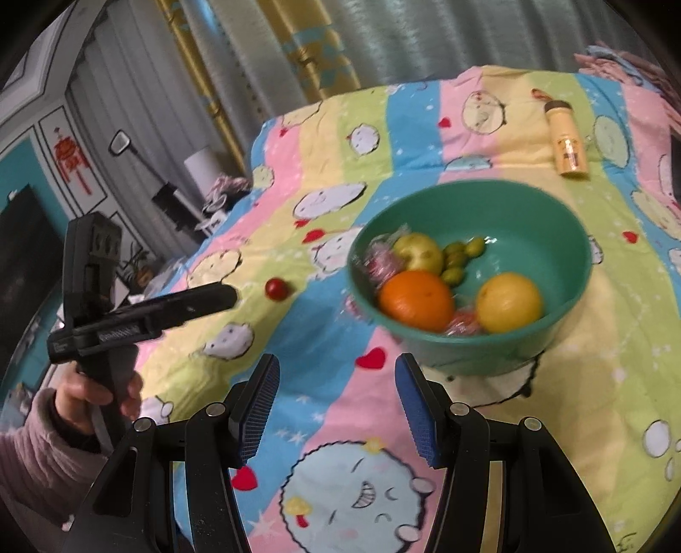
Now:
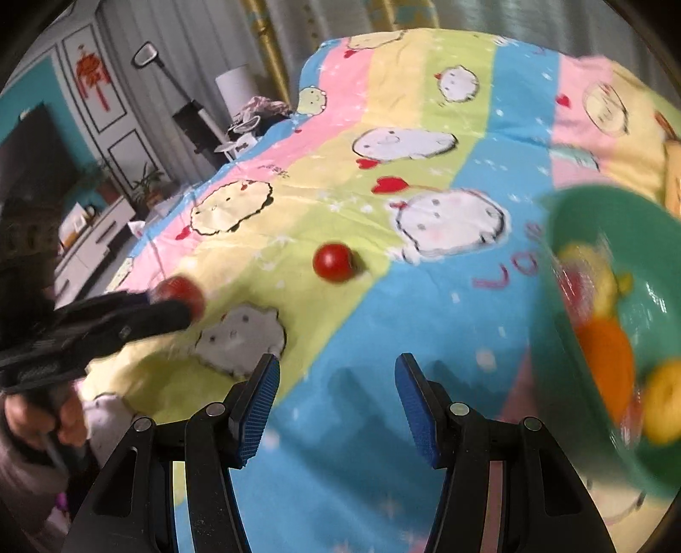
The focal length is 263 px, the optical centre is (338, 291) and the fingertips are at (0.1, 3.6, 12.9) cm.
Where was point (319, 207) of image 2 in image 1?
[270, 260]
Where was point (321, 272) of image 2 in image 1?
[269, 296]
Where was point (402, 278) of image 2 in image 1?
[314, 290]
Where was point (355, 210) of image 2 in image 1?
[291, 257]
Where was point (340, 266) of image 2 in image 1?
[278, 290]
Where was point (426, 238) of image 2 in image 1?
[331, 263]
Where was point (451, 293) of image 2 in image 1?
[341, 290]
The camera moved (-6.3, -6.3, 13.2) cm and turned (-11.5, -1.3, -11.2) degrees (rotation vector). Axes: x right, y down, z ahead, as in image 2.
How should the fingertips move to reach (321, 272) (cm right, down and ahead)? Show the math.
Same point in image 1: (269, 296)
Lens distortion: small
Without the rotation = (269, 296) rotated by (11.5, 1.3, 11.2) degrees = (279, 230)
Parallax in x = 279 - 321 = -42 px
Pixels from centre = 279 - 338 = -59 px
Depth = (focal length * move right - pixels from centre * move ahead) / parallax = (263 * (-6.3) - (-59) * 13.2) / (-42) = (-1656.9 - (-778.8)) / (-42) = -878.1 / (-42) = 20.9 cm
Right of the camera = (x - centre x) * depth / focal length = (321 - 338) * 20.9 / 263 = -1.4 cm
Down from the camera = (y - centre y) * depth / focal length = (272 - 291) * 20.9 / 263 = -1.5 cm
Offset = (right, down, depth) - fingertips = (-1.4, -1.5, 20.9) - (0.1, 3.6, 12.9) = (-1.5, -5.1, 8.0) cm
Between the fingers? no
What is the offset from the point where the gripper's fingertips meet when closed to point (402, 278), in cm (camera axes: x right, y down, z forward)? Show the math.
Same point in image 1: (314, 290)
Lens distortion: small
Without the rotation = (314, 290) rotated by (11.5, 1.3, 11.2) degrees = (325, 233)
Parallax in x = 325 - 402 = -77 px
Pixels from centre = 325 - 338 = -13 px
Depth = (focal length * move right - pixels from centre * move ahead) / parallax = (263 * (-6.3) - (-13) * 13.2) / (-77) = (-1656.9 - (-171.6)) / (-77) = -1485.3 / (-77) = 19.3 cm
Right of the camera ≈ 4.9 cm
Down from the camera ≈ -0.9 cm
Offset = (right, down, depth) - fingertips = (4.9, -0.9, 19.3) - (0.1, 3.6, 12.9) = (4.8, -4.5, 6.4) cm
Between the fingers? no
